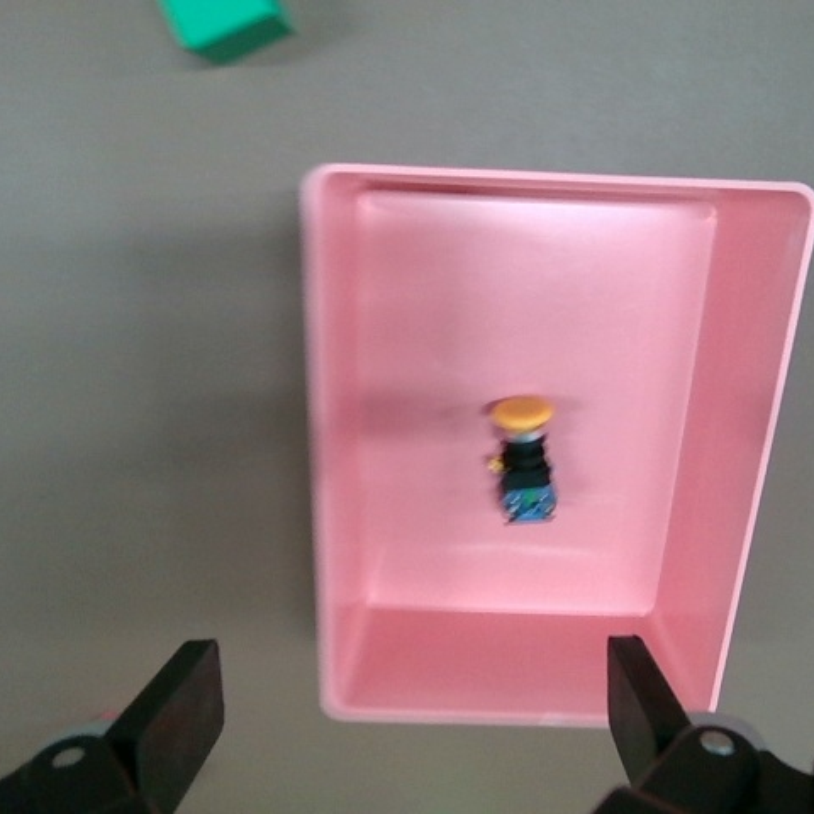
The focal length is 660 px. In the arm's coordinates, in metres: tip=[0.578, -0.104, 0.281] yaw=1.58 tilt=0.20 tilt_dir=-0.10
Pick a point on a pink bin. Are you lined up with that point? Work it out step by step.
Pink bin: pixel (633, 301)
Where the gripper would land: (446, 365)
Offset right in the image ≈ 0.119 m
Offset up in the image ≈ 0.042 m
Image right, in the arm's axes = (cos(yaw), sin(yaw)) = (cos(1.58), sin(1.58)) = (-0.009, 1.000)
Image up, in the arm's axes = (-sin(yaw), cos(yaw)) = (-1.000, -0.009)
Move = offset right × image right + offset up × image up = 0.119 × (-0.009, 1.000) + 0.042 × (-1.000, -0.009) = (-0.043, 0.119) m
Goal = tip + move = (0.578, -0.104) + (-0.043, 0.119) = (0.535, 0.015) m
Length of the move = √((-0.043)² + 0.119²) = 0.127 m
Lined up (within 0.02 m)? 0.127 ≥ 0.02, so no
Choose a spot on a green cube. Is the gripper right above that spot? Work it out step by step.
Green cube: pixel (219, 29)
Where the gripper would land: (446, 365)
Offset right in the image ≈ -0.110 m
Offset up in the image ≈ 0.189 m
Image right, in the arm's axes = (cos(yaw), sin(yaw)) = (cos(1.58), sin(1.58)) = (-0.009, 1.000)
Image up, in the arm's axes = (-sin(yaw), cos(yaw)) = (-1.000, -0.009)
Move = offset right × image right + offset up × image up = -0.110 × (-0.009, 1.000) + 0.189 × (-1.000, -0.009) = (-0.188, -0.112) m
Goal = tip + move = (0.578, -0.104) + (-0.188, -0.112) = (0.390, -0.216) m
Length of the move = √((-0.188)² + (-0.112)²) = 0.219 m
Lined up (within 0.02 m)? 0.219 ≥ 0.02, so no
